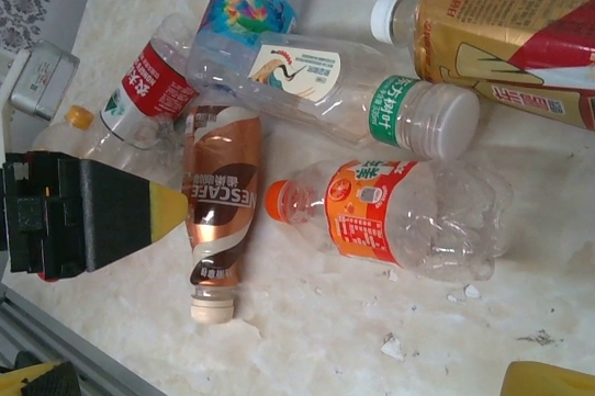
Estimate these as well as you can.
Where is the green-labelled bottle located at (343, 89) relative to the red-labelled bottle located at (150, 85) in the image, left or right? right
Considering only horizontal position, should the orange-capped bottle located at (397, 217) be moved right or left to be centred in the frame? left
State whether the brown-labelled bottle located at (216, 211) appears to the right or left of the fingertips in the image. left
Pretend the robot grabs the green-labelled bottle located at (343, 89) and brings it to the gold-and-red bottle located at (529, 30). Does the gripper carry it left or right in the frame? right
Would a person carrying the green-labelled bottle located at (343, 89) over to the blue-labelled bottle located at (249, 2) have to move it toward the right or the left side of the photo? left
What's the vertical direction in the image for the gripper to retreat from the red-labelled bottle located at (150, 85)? down
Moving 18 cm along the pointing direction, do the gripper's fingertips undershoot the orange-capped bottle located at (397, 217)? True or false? False.
